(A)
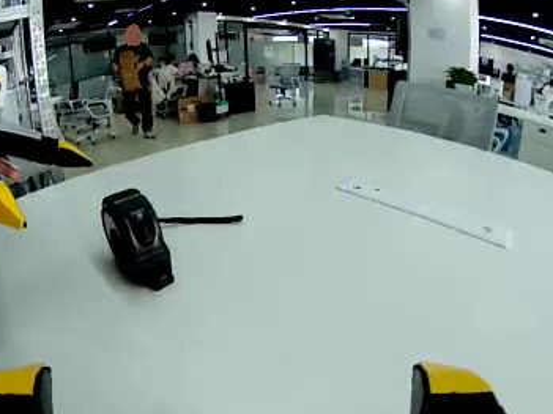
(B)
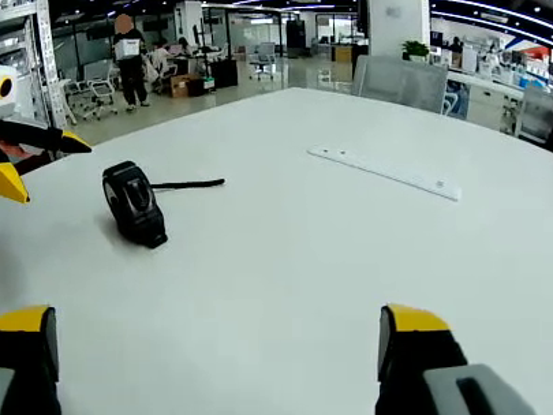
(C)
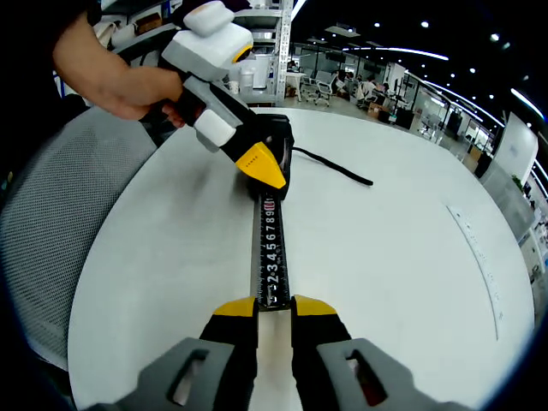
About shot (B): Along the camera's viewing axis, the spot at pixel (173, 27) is 507.0 cm out.
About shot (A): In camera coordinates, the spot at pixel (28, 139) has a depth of 26.8 cm.
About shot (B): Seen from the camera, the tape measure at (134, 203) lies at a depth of 30.1 cm.
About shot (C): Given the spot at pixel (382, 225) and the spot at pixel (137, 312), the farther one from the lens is the spot at pixel (382, 225).
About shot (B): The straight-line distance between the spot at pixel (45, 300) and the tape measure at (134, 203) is 15.7 cm.
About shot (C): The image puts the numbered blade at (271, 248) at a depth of 15.6 cm.
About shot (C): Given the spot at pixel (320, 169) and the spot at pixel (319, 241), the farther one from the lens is the spot at pixel (320, 169).
